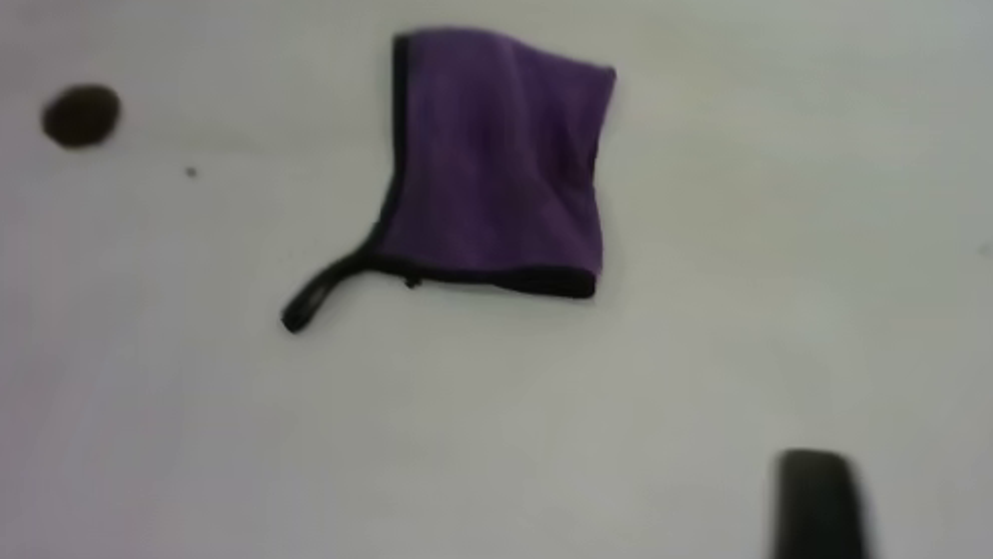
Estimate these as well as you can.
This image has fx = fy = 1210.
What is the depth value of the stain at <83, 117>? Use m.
approximately 0.578 m
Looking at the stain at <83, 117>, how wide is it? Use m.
approximately 0.035 m
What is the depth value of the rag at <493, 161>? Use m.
approximately 0.573 m
